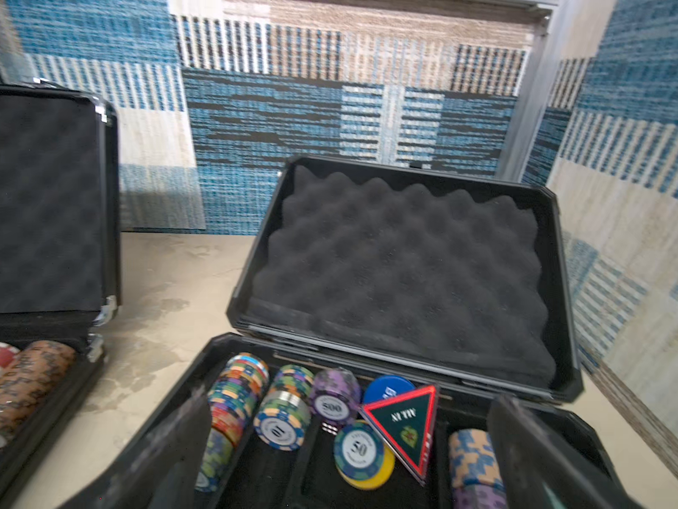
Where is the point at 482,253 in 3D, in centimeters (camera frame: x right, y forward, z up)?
(15.9, 31.1, 0.2)

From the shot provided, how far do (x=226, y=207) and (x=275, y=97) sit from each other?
8.12 inches

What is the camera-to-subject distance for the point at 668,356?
0.28 metres

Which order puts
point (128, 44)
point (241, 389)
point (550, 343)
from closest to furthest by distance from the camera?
point (241, 389)
point (550, 343)
point (128, 44)

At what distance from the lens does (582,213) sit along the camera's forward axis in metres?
0.38

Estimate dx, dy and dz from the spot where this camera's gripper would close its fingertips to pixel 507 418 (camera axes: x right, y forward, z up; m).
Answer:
(0.047, -0.009, 0.003)

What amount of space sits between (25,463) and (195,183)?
16.17 inches

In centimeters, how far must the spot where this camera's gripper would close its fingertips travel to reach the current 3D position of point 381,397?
15.6

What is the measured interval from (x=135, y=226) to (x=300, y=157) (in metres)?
0.39

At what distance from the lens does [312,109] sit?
48.2cm

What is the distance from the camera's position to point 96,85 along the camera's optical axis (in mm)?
461

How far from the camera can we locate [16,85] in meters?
0.28

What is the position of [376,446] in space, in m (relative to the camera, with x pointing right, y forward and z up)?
(0.031, 0.230, -0.144)

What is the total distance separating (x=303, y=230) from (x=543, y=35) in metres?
0.47

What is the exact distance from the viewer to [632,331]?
0.31m

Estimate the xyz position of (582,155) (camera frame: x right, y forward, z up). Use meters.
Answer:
(0.340, 0.382, 0.128)

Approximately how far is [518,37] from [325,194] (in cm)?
40.1

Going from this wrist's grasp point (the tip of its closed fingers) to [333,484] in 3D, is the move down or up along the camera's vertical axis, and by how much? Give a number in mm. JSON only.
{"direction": "down", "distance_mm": 109}

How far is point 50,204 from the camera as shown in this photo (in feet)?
0.96

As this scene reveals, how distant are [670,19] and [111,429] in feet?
2.11

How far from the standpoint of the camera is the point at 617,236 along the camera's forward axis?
0.33 m

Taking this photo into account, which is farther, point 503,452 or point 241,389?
point 241,389

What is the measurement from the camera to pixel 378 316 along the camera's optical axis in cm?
28.8

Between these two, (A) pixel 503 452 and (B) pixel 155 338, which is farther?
(B) pixel 155 338

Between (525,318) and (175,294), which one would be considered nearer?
(525,318)

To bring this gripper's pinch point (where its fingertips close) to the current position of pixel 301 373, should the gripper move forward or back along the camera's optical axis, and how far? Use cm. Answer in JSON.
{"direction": "forward", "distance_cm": 15.1}

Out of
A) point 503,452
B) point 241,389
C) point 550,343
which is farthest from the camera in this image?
point 550,343
